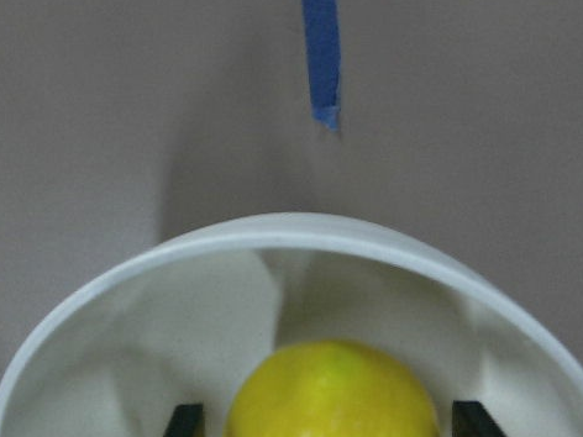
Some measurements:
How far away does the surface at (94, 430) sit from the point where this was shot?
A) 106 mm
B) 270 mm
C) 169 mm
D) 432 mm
C) 169 mm
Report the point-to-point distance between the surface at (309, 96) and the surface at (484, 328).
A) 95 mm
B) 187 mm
A) 95 mm
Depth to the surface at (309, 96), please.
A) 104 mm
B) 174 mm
B) 174 mm
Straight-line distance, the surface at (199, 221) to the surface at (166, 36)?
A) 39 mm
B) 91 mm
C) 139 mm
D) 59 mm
D) 59 mm
